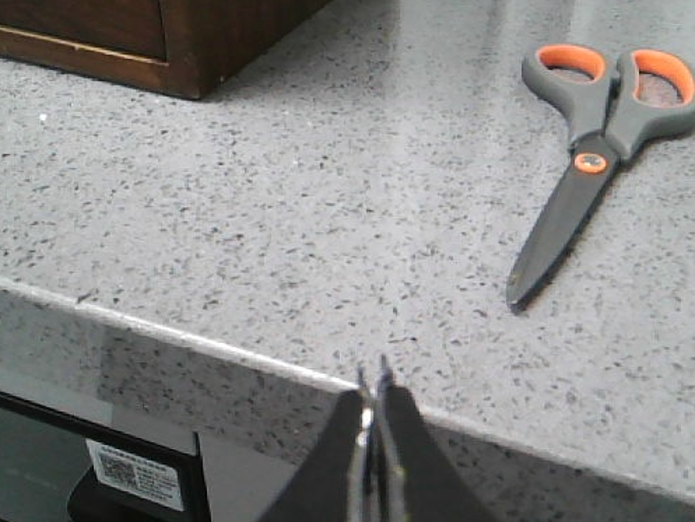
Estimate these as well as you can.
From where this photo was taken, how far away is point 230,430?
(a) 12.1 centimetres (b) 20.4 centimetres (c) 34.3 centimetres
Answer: (b)
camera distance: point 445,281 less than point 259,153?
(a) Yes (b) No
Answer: (a)
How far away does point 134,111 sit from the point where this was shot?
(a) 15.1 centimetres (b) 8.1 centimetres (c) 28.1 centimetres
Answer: (c)
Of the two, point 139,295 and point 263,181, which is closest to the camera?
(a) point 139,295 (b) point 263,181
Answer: (a)
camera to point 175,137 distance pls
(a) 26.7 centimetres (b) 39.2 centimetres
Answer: (a)
